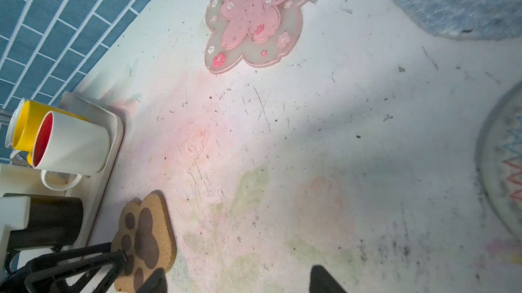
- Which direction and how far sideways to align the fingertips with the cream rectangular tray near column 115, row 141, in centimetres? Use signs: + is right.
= -19.5
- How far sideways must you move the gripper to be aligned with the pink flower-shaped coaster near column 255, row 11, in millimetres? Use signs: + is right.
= 23
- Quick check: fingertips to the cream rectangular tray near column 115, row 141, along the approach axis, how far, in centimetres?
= 25.8
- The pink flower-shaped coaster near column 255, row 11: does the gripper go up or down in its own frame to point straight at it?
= up
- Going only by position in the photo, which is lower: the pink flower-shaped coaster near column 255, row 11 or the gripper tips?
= the gripper tips
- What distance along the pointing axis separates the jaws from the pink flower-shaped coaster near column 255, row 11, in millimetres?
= 215
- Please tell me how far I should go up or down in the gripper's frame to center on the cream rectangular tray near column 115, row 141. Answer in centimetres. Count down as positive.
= 5.3
